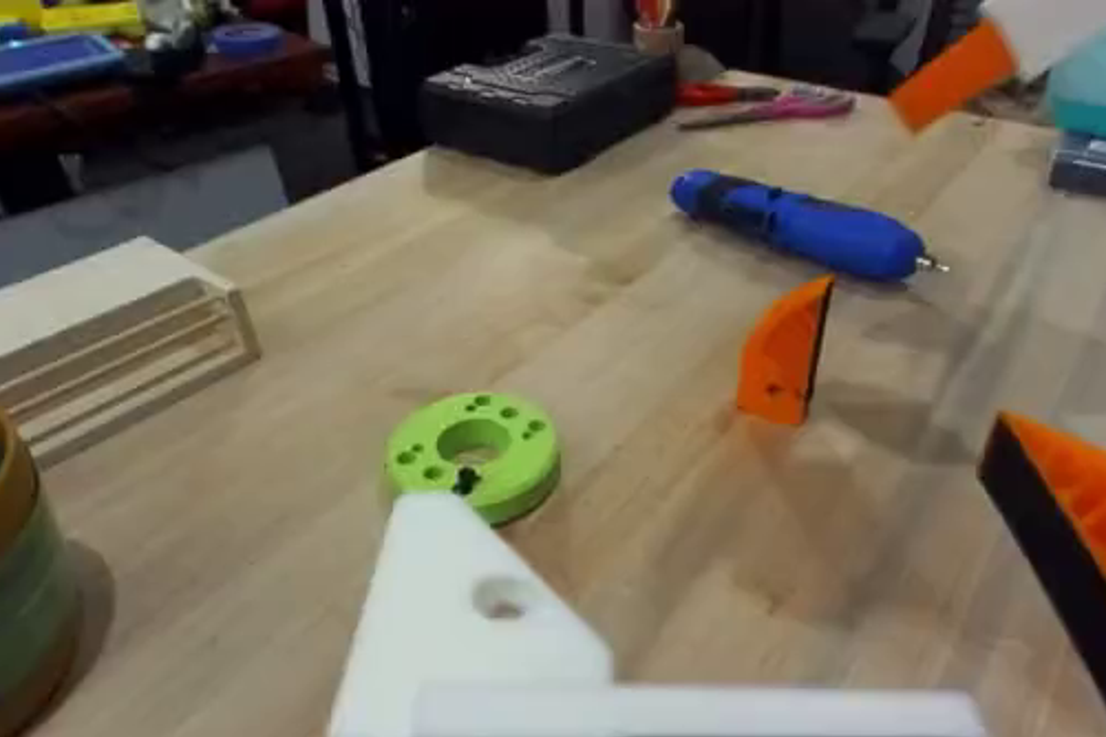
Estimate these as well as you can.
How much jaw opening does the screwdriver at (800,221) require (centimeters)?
That'd be about 4.4 cm.
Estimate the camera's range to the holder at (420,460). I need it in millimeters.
It's 404 mm away.
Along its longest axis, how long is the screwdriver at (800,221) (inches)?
It's 8.4 in long.
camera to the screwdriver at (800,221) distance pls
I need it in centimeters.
Around 58.5 cm.
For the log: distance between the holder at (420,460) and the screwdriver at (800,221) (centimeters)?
Just about 33.8 cm.
